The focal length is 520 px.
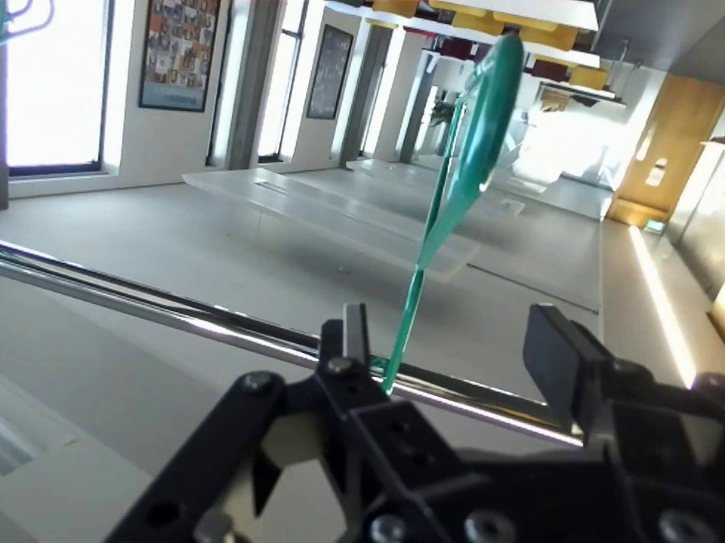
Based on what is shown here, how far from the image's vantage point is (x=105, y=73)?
445.2 cm

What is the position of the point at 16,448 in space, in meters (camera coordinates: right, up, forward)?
(-0.849, -0.435, 1.244)

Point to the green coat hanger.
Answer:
(478, 146)

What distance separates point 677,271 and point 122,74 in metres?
7.05

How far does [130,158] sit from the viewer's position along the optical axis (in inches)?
186.89

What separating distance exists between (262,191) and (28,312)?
8.618ft

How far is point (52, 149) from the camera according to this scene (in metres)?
4.31

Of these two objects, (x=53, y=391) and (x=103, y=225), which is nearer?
(x=53, y=391)

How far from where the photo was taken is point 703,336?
4696mm

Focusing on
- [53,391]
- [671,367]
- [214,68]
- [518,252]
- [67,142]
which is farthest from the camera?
[518,252]

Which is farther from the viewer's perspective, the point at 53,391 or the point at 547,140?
the point at 547,140

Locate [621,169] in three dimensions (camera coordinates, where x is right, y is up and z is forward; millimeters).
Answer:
(3733, 1481, 7606)

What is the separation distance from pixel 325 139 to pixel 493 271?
3.88 m

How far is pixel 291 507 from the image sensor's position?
1827 mm

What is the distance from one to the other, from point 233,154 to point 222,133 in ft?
0.90

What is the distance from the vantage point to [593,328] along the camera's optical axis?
4.32 m

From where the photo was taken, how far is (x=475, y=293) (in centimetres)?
450.1

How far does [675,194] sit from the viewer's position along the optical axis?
7838mm
